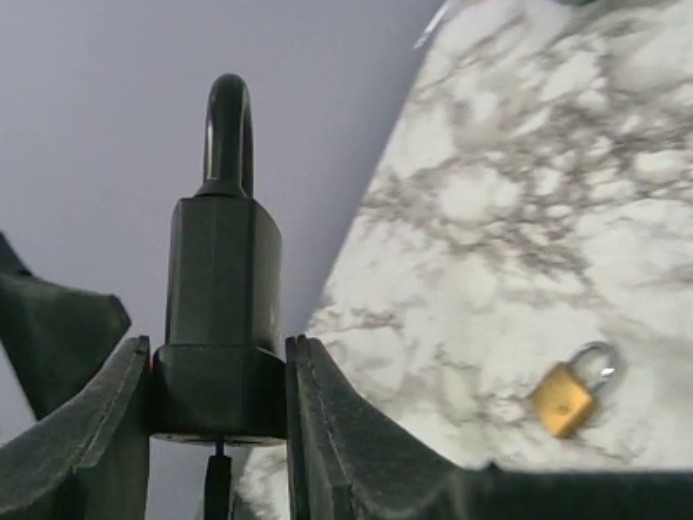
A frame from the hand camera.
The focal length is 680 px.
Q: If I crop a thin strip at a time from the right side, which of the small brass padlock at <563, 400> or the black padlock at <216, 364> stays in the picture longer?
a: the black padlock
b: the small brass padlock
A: a: the black padlock
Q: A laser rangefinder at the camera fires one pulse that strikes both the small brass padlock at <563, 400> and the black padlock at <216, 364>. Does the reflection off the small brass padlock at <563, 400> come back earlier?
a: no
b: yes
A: a: no
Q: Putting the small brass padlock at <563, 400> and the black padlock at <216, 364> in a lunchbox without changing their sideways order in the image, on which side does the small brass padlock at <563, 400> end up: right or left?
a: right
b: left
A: a: right
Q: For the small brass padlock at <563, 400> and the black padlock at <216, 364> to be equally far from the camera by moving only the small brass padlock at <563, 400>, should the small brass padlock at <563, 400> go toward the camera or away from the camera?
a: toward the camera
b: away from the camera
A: a: toward the camera
